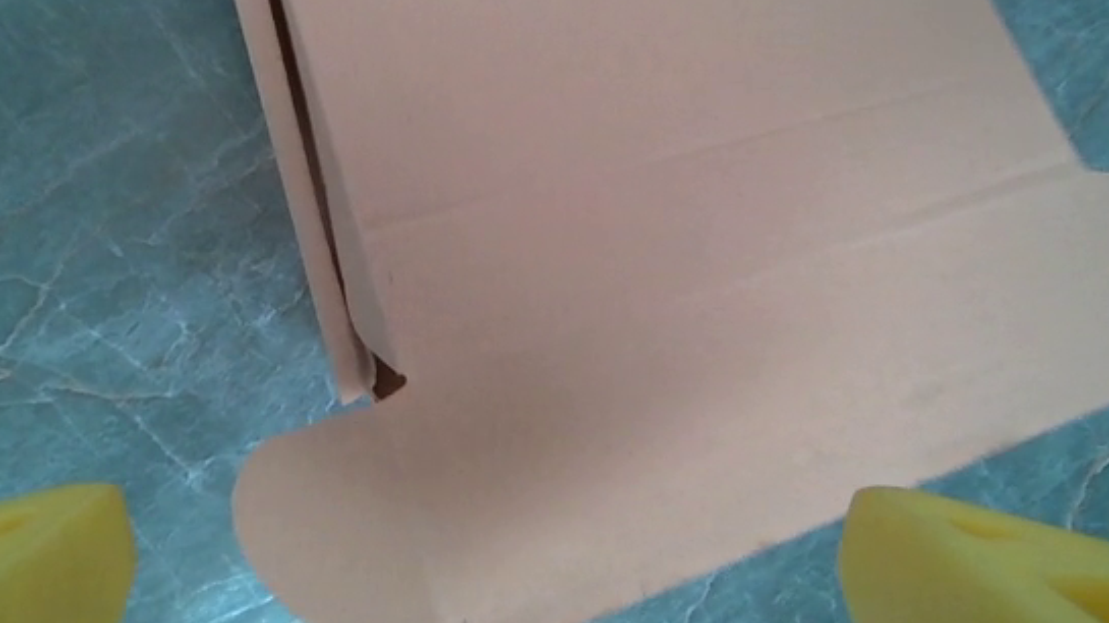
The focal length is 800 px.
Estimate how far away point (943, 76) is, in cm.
15.7
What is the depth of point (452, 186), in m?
0.13
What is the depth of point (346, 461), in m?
0.12
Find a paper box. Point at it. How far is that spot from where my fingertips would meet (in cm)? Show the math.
Where the fingertips would meet: pixel (484, 522), depth ≈ 9.4 cm
Paper box: pixel (648, 145), depth ≈ 14.2 cm
Forward = object depth − fingertip depth = 14.2 − 9.4 = 4.8 cm
Right of the fingertips ≈ 3.0 cm
Down from the fingertips ≈ -4.9 cm
Total distance = √(forward² + right² + down²) = √(4.8² + 3.0² + (-4.9)²) = 7.5 cm
